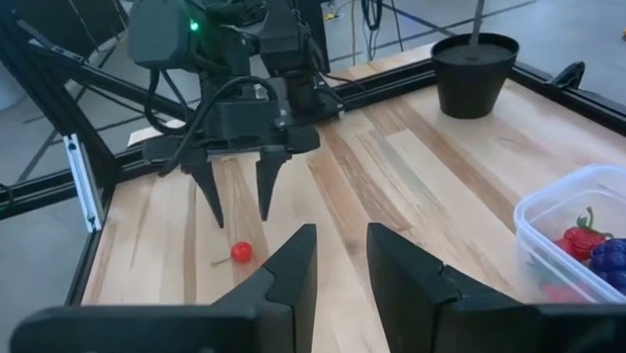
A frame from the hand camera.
Of the surface at (505, 193) and the surface at (11, 170), the camera is closer to the surface at (505, 193).
The surface at (302, 92) sits 56.9 cm from the camera.
The estimated depth of the surface at (574, 210) from the camera is 31.1 cm.
Looking at the surface at (251, 260) and the surface at (567, 298), what sits nearer the lens is the surface at (567, 298).
In the real scene, the surface at (574, 210) and the surface at (302, 92) are separated by 41.2 cm, point to point.
From the lens, the surface at (6, 135) is about 303.1 cm away.
